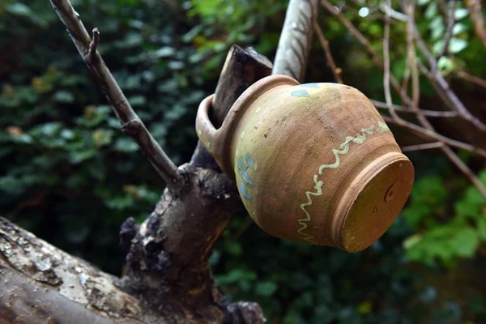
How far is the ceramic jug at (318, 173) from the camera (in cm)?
44.4
